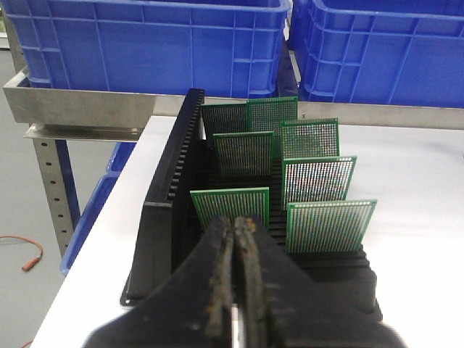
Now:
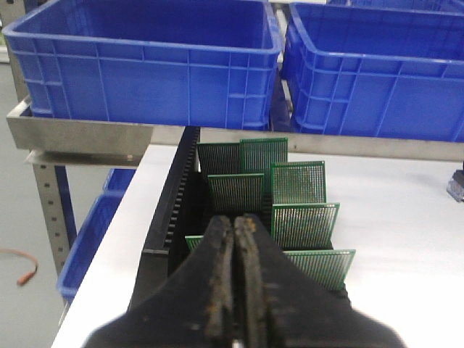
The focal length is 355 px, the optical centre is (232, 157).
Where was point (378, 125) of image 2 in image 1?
[390, 92]
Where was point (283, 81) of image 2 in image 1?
[290, 51]
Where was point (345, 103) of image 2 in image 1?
[356, 66]
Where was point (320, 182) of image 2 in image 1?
[333, 141]
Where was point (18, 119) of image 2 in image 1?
[15, 89]
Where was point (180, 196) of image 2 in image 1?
[183, 152]
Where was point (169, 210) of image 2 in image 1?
[172, 166]
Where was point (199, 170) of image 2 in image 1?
[203, 137]
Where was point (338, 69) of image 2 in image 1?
[350, 28]
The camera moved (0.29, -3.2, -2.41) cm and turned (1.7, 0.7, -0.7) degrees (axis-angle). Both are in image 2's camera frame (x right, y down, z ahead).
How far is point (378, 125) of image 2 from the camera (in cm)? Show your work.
Same point in image 1: (390, 92)
Lens distortion: small
Corrected for the turn = (390, 92) rotated by (-1.7, -0.7, 0.7) degrees = (385, 105)
Parallax in y = 105 - 125 = -20 px
Pixels from centre = 105 - 157 = -52 px
Depth = (focal length × move down - pixels from centre × move ahead) / parallax = (355 × (-3.2) - (-52) × (-2.41)) / (-20) = (-1136 - 125.32) / (-20) = -1261.32 / (-20) = 63.1 cm
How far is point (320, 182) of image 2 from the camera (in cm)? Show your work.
Same point in image 1: (333, 141)
Lens distortion: small
Corrected for the turn = (333, 141) rotated by (-1.7, -0.7, 0.7) degrees = (328, 153)
Parallax in y = 153 - 182 = -29 px
Pixels from centre = 153 - 157 = -4 px
Depth = (focal length × move down - pixels from centre × move ahead) / parallax = (355 × (-3.2) - (-4) × (-2.41)) / (-29) = (-1136 - 9.64) / (-29) = -1145.64 / (-29) = 39.5 cm
